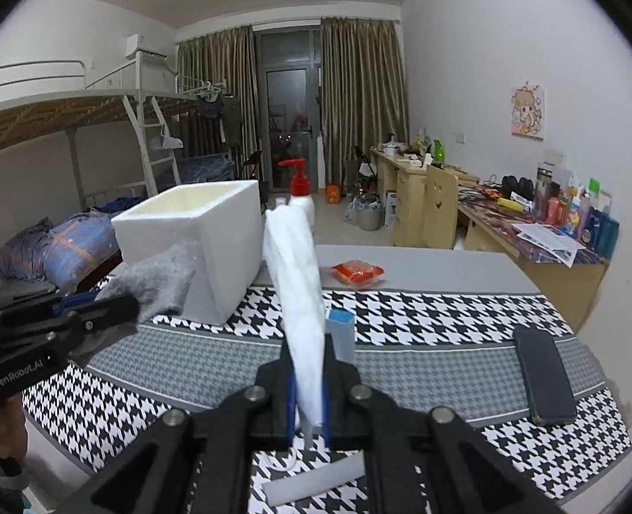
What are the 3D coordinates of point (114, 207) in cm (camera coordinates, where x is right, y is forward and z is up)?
(-155.0, 160.9, 41.3)

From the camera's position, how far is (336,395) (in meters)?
0.079

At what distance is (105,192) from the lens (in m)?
1.792

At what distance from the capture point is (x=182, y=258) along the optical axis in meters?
0.168

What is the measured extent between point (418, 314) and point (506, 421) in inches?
7.94

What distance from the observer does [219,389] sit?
25.0cm

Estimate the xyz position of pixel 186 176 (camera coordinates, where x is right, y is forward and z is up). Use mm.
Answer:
(-1596, 2946, 1022)

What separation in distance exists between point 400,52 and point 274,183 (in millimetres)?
2824

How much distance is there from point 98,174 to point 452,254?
10.059ft

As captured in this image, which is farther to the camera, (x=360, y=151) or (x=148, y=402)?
(x=360, y=151)

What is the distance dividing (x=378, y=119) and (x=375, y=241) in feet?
6.694

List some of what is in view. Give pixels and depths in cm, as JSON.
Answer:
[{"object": "white folded tissue", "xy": [297, 289], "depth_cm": 11.5}, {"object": "houndstooth-patterned black-and-white tablecloth", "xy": [415, 311], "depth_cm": 36.7}]

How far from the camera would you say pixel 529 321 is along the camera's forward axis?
0.320 meters

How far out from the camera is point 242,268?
38.8cm

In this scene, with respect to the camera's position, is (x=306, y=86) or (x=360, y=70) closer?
(x=360, y=70)

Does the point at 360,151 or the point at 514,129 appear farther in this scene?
the point at 360,151

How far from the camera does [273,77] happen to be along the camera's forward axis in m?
3.272

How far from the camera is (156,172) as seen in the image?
295.6cm
